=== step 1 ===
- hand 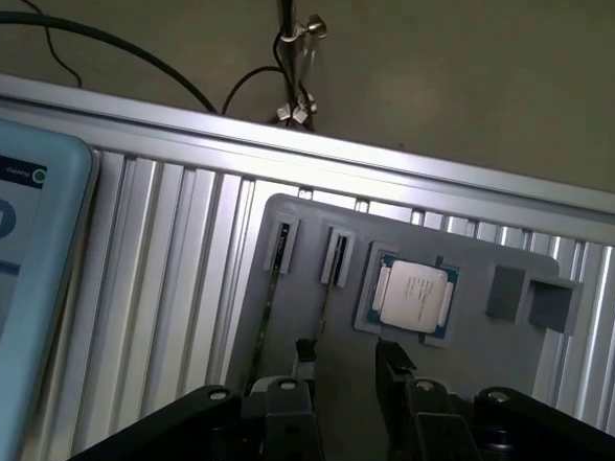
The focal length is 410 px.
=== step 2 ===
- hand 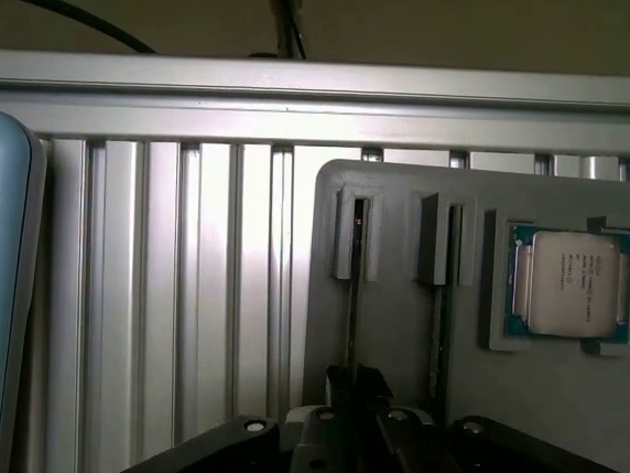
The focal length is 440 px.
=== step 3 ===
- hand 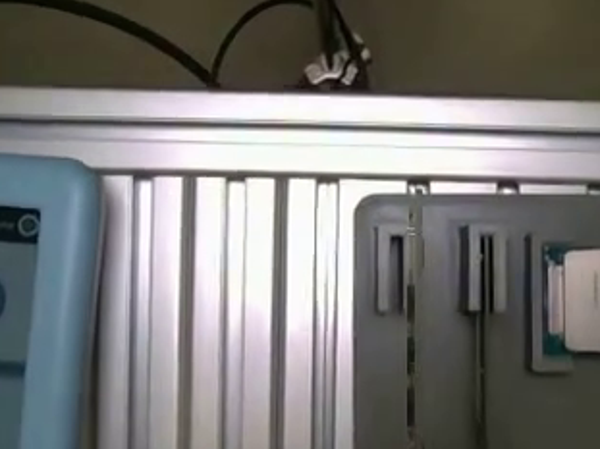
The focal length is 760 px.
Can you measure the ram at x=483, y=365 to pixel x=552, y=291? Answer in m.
0.042 m.

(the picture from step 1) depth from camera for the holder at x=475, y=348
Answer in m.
0.276 m.

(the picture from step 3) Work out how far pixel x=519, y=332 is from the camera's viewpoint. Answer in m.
0.315 m.

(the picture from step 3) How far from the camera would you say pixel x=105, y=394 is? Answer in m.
0.329 m.

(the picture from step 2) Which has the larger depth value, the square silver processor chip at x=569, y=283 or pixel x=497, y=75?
Pixel x=497, y=75.

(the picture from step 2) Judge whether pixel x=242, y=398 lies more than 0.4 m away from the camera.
No.

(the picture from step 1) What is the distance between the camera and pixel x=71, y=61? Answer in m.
1.130 m.

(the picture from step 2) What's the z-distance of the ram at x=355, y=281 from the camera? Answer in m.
0.171 m.

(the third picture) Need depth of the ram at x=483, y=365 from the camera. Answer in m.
0.314 m.

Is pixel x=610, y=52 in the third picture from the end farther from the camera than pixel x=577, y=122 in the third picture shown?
Yes.

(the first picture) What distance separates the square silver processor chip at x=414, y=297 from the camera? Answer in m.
0.261 m.

